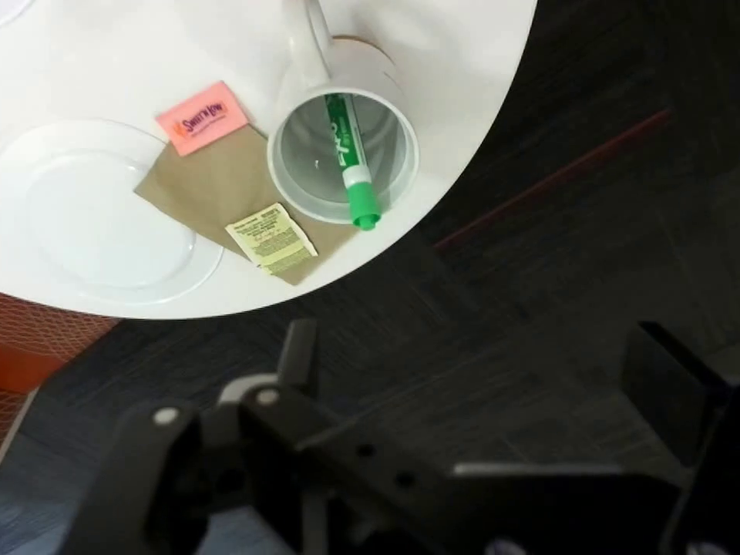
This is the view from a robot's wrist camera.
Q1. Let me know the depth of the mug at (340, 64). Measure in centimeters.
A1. 33 centimeters

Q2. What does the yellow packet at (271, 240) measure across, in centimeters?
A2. 5 centimeters

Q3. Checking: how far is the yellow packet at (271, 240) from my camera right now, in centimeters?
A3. 49 centimeters

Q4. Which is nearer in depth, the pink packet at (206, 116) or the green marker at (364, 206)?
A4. the green marker

